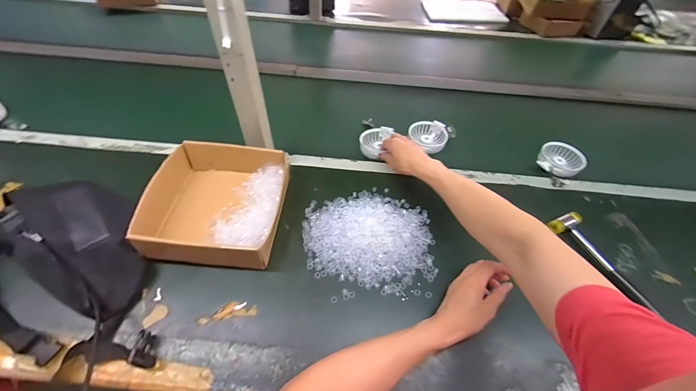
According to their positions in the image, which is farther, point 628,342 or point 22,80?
point 22,80

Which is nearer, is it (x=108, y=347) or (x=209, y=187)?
(x=108, y=347)

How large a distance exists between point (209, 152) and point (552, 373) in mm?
653

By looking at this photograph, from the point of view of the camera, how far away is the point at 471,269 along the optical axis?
0.446m

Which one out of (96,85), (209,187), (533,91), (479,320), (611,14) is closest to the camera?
(479,320)

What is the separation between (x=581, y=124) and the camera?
104.5 cm

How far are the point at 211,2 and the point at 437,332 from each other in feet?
1.749

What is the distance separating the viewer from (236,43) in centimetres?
43.2

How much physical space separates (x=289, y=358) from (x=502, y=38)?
1372 millimetres

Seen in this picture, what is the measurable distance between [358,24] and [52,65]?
1.199 meters

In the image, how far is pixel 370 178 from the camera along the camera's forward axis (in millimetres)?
597

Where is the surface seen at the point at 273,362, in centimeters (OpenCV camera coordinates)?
(-10.1, 22.7, 39.9)

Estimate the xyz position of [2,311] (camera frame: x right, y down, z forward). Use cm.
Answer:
(-49.2, 16.5, 41.9)

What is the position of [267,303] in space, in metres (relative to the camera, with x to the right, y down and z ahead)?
(-0.121, 0.162, 0.444)

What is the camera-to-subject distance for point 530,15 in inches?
45.18

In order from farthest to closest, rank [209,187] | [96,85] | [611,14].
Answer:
[96,85]
[611,14]
[209,187]

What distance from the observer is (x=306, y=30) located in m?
1.181

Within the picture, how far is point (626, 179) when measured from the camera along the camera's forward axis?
1.237m

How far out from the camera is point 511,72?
1.364m

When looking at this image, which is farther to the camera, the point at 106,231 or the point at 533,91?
the point at 533,91

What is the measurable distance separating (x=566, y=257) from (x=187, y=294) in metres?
0.512

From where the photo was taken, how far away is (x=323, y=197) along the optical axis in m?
0.562

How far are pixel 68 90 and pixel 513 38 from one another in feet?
5.927
